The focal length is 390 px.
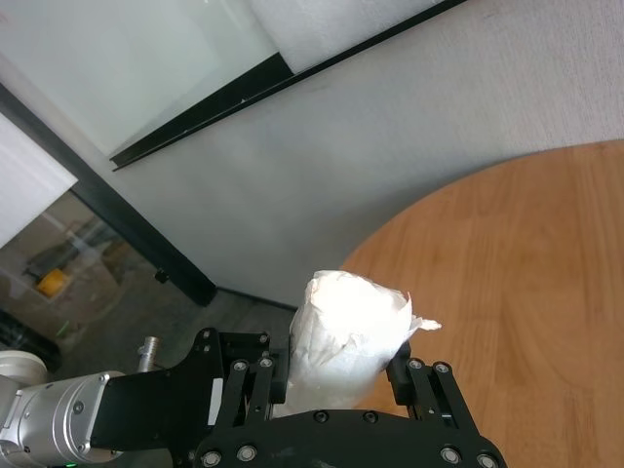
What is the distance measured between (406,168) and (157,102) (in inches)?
28.37

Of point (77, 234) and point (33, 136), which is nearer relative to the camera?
point (33, 136)

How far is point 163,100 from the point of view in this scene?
1019mm

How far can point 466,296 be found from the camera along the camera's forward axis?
0.447m

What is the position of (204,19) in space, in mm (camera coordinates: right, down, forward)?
(-200, -404, 709)

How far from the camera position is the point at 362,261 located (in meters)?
0.611

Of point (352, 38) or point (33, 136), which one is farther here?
point (33, 136)

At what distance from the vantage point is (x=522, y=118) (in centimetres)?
52.9

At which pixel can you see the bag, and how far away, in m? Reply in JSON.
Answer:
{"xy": [346, 341], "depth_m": 0.153}

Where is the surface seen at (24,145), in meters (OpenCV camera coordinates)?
(-1.323, -0.417, 1.754)

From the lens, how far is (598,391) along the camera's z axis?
30.6 centimetres

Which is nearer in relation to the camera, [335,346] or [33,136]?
[335,346]

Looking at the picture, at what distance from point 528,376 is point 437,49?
0.421 m

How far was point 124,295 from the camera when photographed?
3.539 meters

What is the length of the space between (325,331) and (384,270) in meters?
0.424

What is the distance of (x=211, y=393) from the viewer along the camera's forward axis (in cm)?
22.5

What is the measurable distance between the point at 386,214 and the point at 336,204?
0.459ft

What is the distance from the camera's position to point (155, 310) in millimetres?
2889
